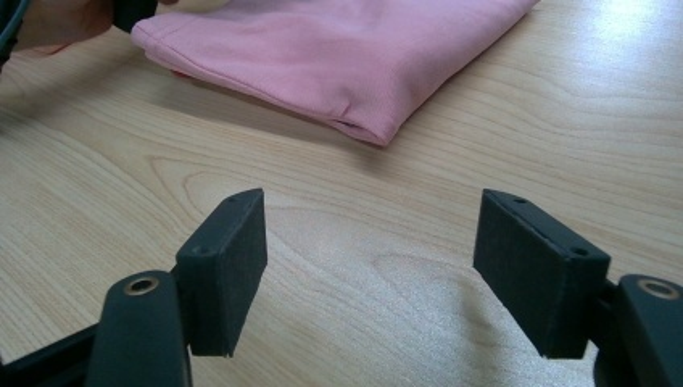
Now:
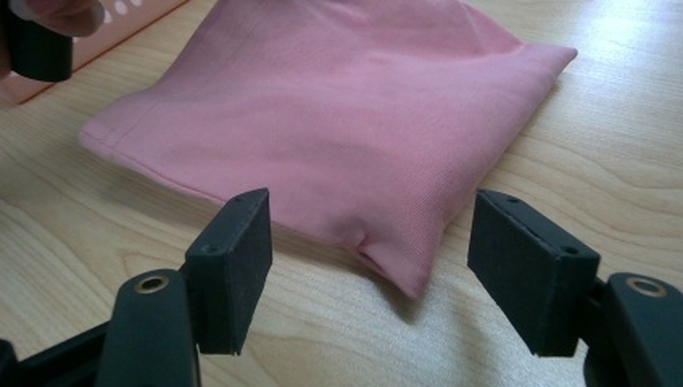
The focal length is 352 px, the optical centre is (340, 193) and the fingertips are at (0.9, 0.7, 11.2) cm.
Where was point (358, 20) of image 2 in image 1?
out of view
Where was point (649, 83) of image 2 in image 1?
[615, 22]
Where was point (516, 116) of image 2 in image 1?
[481, 32]
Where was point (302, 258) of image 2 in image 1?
[300, 138]
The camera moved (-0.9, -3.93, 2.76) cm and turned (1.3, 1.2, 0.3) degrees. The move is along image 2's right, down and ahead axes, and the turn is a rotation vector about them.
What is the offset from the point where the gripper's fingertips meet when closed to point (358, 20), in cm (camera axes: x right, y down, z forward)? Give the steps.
Same point in image 1: out of view, so can't triangulate
Estimated depth ≈ 20.6 cm
Right of the camera = (x − centre x) × depth ÷ focal length = (358 − 340) × 20.6 ÷ 352 = 1.1 cm
Down from the camera = (y − centre y) × depth ÷ focal length = (20 − 193) × 20.6 ÷ 352 = -10.1 cm
From the fingertips = (right, down, depth) − fingertips = (1.1, -10.1, 20.6) − (0.9, 0.7, 11.2) = (0.2, -10.8, 9.4) cm
Between the fingers? no
